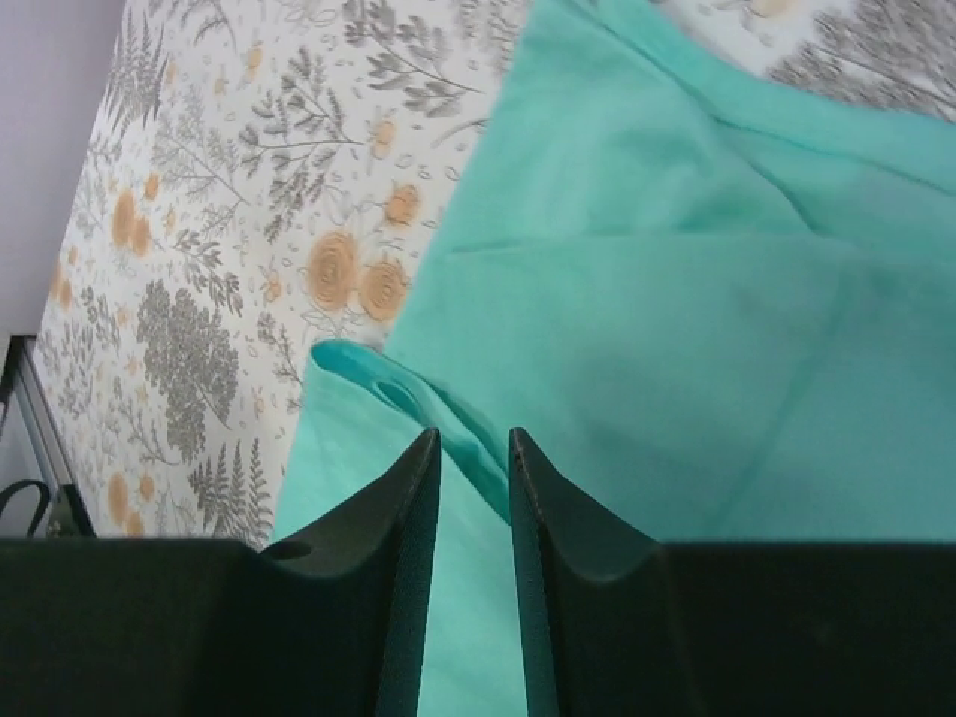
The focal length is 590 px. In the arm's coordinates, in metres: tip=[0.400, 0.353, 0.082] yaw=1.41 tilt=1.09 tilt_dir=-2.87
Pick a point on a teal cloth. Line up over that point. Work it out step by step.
Teal cloth: at (684, 277)
Where the gripper would land: (580, 432)
Error right in the image ≈ 0.036 m
Error up in the image ≈ 0.046 m
Image right, in the arm's axes = (cos(yaw), sin(yaw)) = (cos(1.41), sin(1.41)) = (0.160, 0.987)
Image up, in the arm's axes = (-sin(yaw), cos(yaw)) = (-0.987, 0.160)
Move = error right × image right + error up × image up = 0.036 × (0.160, 0.987) + 0.046 × (-0.987, 0.160) = (-0.040, 0.043) m
Target = tip + move = (0.400, 0.353) + (-0.040, 0.043) = (0.360, 0.396) m
Length of the move = √((-0.040)² + 0.043²) = 0.059 m
Lined up already (within 0.02 m)? 0.059 ≥ 0.02, so no
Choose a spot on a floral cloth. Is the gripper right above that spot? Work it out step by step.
Floral cloth: at (284, 142)
Where the gripper would land: (580, 432)
Error right in the image ≈ -0.184 m
Error up in the image ≈ 0.153 m
Image right, in the arm's axes = (cos(yaw), sin(yaw)) = (cos(1.41), sin(1.41)) = (0.160, 0.987)
Image up, in the arm's axes = (-sin(yaw), cos(yaw)) = (-0.987, 0.160)
Move = error right × image right + error up × image up = -0.184 × (0.160, 0.987) + 0.153 × (-0.987, 0.160) = (-0.180, -0.157) m
Target = tip + move = (0.400, 0.353) + (-0.180, -0.157) = (0.220, 0.196) m
Length of the move = √((-0.180)² + (-0.157)²) = 0.239 m
Lined up (within 0.02 m)? 0.239 ≥ 0.02, so no
